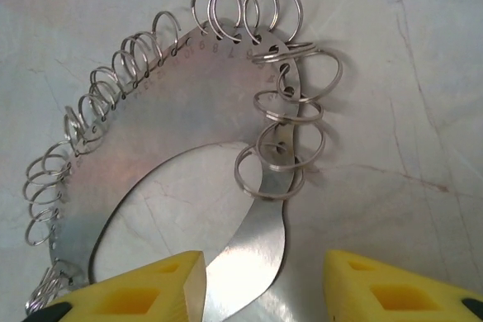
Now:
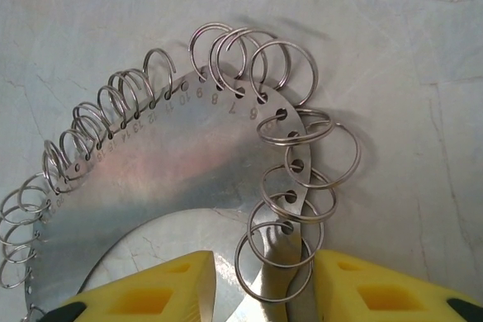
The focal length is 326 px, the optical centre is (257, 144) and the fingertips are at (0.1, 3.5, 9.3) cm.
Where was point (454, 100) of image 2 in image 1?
[417, 10]
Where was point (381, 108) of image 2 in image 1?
[356, 30]
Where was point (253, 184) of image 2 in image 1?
[251, 115]
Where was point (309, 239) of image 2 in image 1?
[302, 155]
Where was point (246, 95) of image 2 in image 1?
[242, 40]
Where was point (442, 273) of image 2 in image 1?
[414, 157]
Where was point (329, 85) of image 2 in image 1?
[312, 20]
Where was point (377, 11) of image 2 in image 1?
out of view
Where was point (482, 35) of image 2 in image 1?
out of view
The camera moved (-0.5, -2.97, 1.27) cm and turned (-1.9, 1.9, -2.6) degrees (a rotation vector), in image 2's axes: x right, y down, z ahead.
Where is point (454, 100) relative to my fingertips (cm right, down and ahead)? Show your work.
Match in image 1: (417, 10)
Lens distortion: small
With the camera's turn undone = (417, 10) rotated by (1.9, -1.9, 2.6) degrees = (412, 7)
Parallax in y = 7 − 100 = -93 px
Pixels from centre = 7 − 144 = -137 px
Depth = (focal length × move down − pixels from centre × move ahead) / parallax = (326 × (-2.97) − (-137) × 1.27) / (-93) = (-968.22 − (-173.99)) / (-93) = -794.23 / (-93) = 8.5 cm
Right of the camera = (x − centre x) × depth / focal length = (454 − 257) × 8.5 / 326 = 5.1 cm
Down from the camera = (y − centre y) × depth / focal length = (100 − 144) × 8.5 / 326 = -1.1 cm
From the fingertips = (right, down, depth) − fingertips = (5.1, -1.1, 8.5) − (0.1, 3.5, 9.3) = (5.0, -4.6, -0.8) cm
Between the fingers? no
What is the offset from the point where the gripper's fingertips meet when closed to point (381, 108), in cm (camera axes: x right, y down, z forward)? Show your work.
Match in image 1: (356, 30)
Lens distortion: small
With the camera's turn undone = (356, 30) rotated by (1.9, -1.9, 2.6) degrees = (351, 23)
Parallax in y = 23 − 108 = -85 px
Pixels from centre = 23 − 144 = -121 px
Depth = (focal length × move down − pixels from centre × move ahead) / parallax = (326 × (-2.97) − (-121) × 1.27) / (-85) = (-968.22 − (-153.67)) / (-85) = -814.55 / (-85) = 9.6 cm
Right of the camera = (x − centre x) × depth / focal length = (381 − 257) × 9.6 / 326 = 3.7 cm
Down from the camera = (y − centre y) × depth / focal length = (108 − 144) × 9.6 / 326 = -1.1 cm
From the fingertips = (right, down, depth) − fingertips = (3.7, -1.1, 9.6) − (0.1, 3.5, 9.3) = (3.6, -4.6, 0.3) cm
Between the fingers? no
